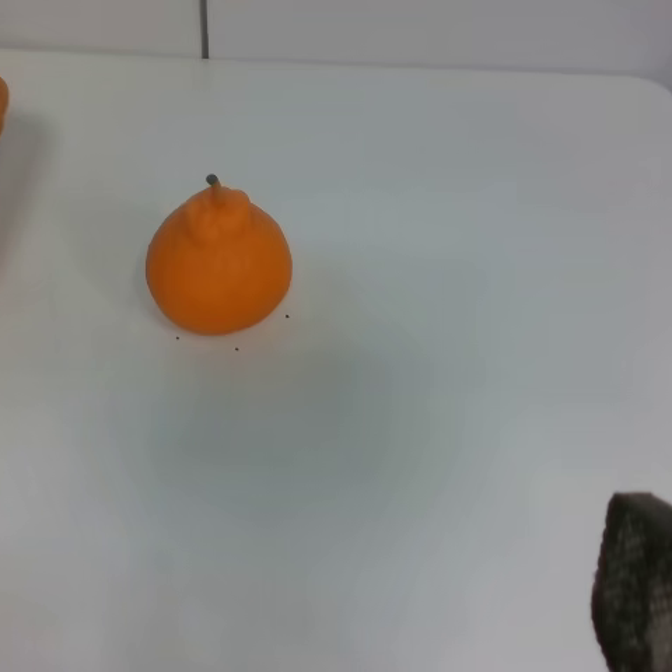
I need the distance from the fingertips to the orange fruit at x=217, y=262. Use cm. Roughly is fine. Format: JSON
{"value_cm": 34}
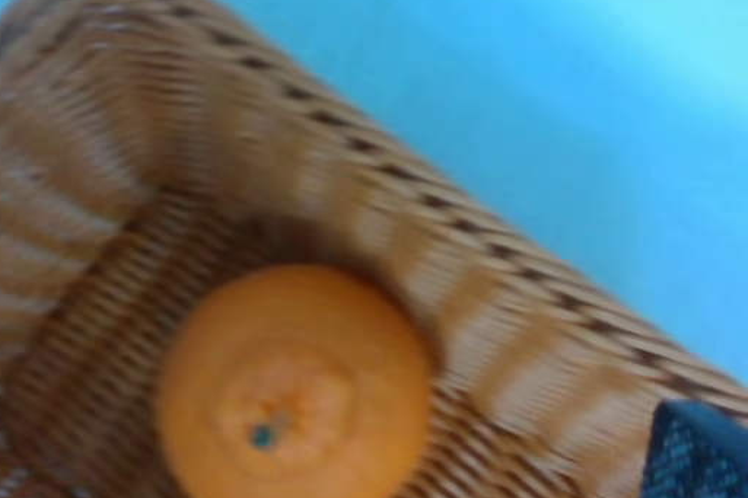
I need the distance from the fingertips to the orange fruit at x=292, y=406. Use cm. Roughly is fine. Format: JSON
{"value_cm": 13}
